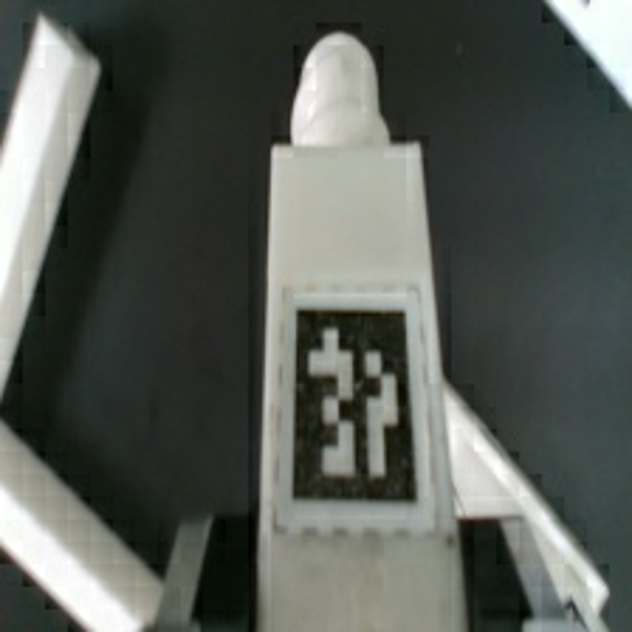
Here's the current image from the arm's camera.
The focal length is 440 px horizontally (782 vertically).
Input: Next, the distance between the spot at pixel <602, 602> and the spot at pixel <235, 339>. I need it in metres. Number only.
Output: 0.262
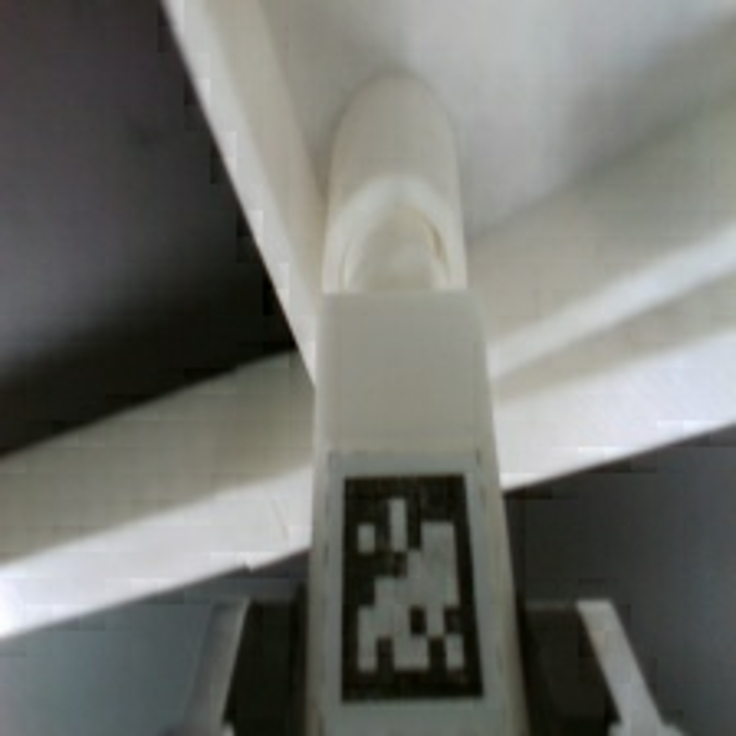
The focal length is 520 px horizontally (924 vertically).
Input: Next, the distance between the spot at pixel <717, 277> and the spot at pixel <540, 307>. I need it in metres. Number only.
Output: 0.041
